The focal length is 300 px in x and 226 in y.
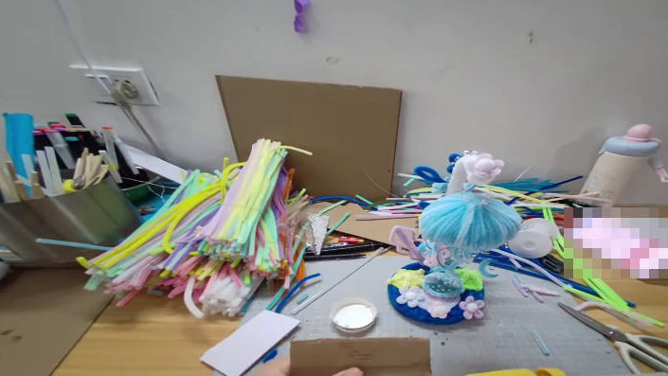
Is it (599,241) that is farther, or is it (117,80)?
(117,80)

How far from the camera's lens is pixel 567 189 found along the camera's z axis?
56.2 cm

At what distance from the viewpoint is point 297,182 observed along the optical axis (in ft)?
2.176

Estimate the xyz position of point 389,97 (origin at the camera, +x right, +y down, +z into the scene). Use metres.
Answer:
(0.099, -0.198, 0.546)

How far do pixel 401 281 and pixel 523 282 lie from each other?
0.606 ft

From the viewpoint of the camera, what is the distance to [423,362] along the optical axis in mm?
177

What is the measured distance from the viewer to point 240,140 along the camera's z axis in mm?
658

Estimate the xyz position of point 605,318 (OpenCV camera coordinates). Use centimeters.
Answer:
(35.0, 21.9, 29.6)

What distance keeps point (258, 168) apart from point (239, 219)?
0.141 metres

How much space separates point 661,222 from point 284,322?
26.49 inches

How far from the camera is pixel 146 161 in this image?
27.22 inches

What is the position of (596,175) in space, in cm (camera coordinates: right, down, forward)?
(51.2, -4.0, 51.9)

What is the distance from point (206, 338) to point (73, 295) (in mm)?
244

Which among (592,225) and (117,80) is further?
(117,80)

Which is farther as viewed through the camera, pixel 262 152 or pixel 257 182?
pixel 262 152

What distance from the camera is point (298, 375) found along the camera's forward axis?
0.193 metres

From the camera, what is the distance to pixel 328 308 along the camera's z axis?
372 millimetres

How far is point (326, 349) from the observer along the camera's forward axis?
0.625 ft

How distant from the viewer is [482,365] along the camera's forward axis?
0.260 meters

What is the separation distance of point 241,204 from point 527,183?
545 millimetres

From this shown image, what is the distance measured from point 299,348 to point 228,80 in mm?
572
